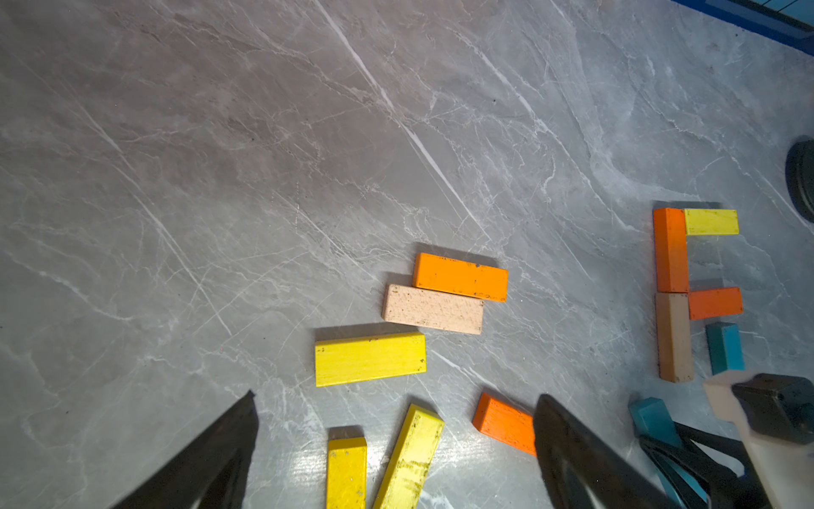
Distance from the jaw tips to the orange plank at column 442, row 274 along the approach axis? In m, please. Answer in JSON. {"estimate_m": 0.148}
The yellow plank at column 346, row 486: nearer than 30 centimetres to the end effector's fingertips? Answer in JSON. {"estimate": true}
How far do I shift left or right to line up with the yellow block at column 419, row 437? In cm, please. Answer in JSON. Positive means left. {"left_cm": -1.7}
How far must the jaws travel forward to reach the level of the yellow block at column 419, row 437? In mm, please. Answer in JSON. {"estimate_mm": 78}
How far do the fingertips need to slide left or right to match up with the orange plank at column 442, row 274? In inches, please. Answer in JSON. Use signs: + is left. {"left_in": -1.5}
